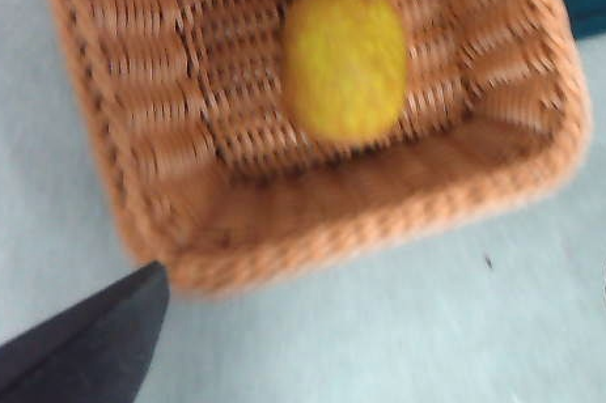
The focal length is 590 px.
Prompt: How far does the wicker basket near (132, 79) lie from the point of view of this shot?
Response: Depth: 24.3 cm.

Prompt: How far does the yellowish fruit near (344, 63) lie from the point of view of this shot?
Response: Depth: 24.6 cm.

Prompt: Are you pointing at the yellowish fruit near (344, 63) closely enough that the miss is under 1.3 cm?
Response: no

Prompt: How far should you strafe to line up with the wicker basket near (132, 79)?
Response: Looks like 10.6 cm left.

